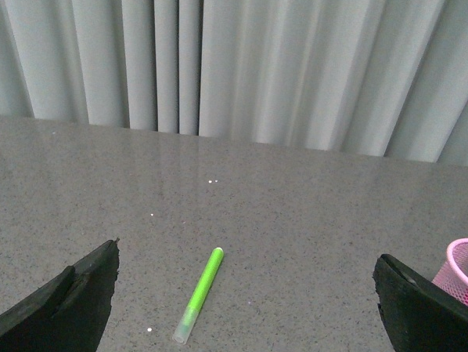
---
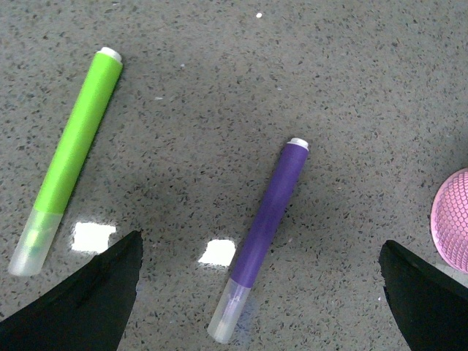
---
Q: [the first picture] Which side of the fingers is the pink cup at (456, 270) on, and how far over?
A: 221 millimeters to the right.
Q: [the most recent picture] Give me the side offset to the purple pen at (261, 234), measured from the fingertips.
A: 8 millimeters to the right.
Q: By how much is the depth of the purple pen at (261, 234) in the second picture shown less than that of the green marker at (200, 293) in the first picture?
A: 176 millimeters.
